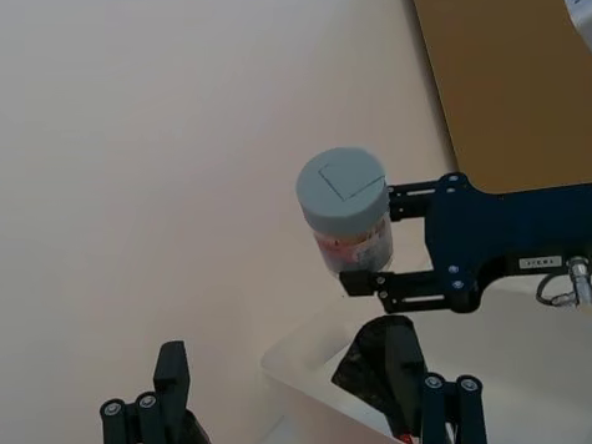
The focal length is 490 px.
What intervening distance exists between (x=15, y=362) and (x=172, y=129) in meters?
0.254

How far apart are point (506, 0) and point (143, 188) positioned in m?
0.590

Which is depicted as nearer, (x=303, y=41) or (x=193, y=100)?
(x=193, y=100)

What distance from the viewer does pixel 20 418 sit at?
38.2cm

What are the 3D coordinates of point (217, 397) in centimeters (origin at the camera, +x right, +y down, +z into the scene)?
(-8.3, 18.3, 52.3)

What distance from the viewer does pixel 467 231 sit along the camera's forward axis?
0.950 ft

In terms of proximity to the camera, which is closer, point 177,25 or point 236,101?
point 177,25

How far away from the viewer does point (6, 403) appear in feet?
1.232

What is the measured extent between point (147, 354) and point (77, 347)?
0.069m

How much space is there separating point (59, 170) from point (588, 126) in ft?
2.285

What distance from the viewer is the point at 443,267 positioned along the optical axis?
28.2 cm

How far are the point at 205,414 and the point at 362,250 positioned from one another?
12.28 inches

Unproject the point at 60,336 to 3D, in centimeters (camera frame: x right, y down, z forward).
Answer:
(-19.8, 9.6, 40.8)

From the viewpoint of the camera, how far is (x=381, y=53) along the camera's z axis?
0.766 metres

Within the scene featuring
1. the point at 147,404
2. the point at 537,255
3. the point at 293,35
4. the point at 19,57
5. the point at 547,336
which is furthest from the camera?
the point at 293,35

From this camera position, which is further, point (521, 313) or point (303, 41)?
point (303, 41)

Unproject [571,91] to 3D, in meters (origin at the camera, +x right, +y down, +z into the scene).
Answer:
(0.391, -0.186, 0.707)

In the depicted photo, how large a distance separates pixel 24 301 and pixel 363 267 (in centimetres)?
27.6

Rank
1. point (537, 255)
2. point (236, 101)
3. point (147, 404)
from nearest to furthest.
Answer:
point (147, 404) < point (537, 255) < point (236, 101)

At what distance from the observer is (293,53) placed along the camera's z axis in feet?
2.028

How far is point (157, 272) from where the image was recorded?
1.567 feet

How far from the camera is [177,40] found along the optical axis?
49.6 centimetres

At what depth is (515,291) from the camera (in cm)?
47.4
